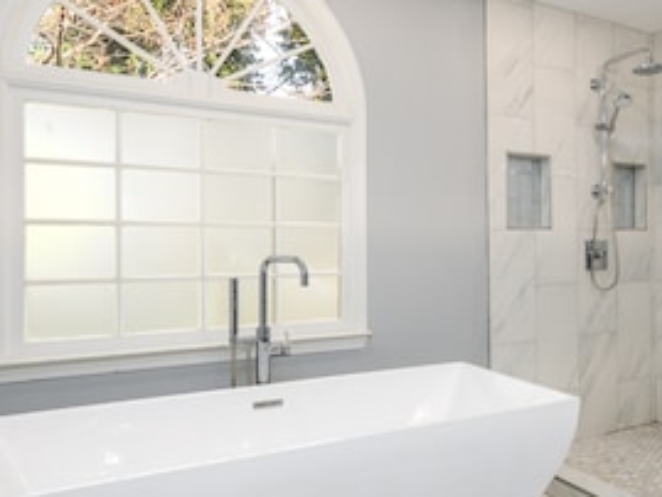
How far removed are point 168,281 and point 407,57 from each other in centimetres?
152

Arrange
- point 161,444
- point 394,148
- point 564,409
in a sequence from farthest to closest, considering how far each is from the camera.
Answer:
point 394,148
point 161,444
point 564,409

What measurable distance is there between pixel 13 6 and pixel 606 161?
2902mm

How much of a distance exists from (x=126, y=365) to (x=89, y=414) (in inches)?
12.8

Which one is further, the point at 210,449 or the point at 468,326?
the point at 468,326

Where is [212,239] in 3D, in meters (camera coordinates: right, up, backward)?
(-0.45, 0.04, -2.94)

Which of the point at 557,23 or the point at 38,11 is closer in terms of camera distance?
the point at 38,11

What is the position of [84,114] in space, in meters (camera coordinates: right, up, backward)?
(-0.88, 0.52, -2.79)

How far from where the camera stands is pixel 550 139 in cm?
341

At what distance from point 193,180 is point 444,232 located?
1.19 m

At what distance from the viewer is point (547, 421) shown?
79.7 inches

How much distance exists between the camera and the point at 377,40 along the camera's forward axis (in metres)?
3.09

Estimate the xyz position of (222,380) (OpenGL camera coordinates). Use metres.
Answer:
(-0.40, -0.56, -2.90)

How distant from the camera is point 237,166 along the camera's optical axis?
297 centimetres

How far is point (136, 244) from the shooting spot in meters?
2.84

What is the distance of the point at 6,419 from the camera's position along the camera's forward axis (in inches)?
93.2

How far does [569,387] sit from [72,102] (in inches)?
109

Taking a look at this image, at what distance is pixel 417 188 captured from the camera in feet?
10.4

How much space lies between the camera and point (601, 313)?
3.52 meters

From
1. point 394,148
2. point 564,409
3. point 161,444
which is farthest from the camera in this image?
point 394,148

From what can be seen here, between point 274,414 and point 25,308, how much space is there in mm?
965

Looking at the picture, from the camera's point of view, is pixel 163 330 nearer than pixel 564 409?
No

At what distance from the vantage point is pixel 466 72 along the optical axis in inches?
128
